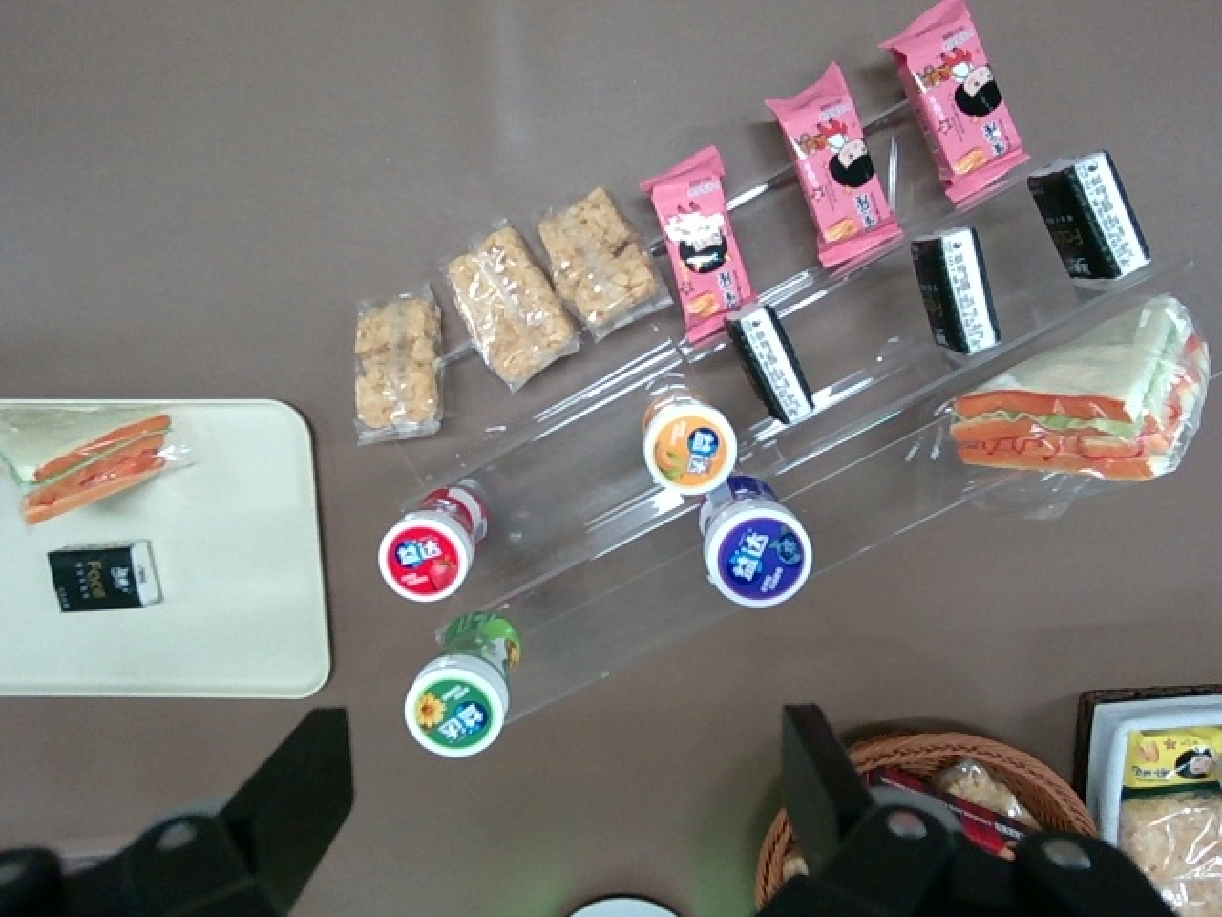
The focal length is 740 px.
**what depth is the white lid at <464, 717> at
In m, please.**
0.404 meters.

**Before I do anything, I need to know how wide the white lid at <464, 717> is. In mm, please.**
55 millimeters.

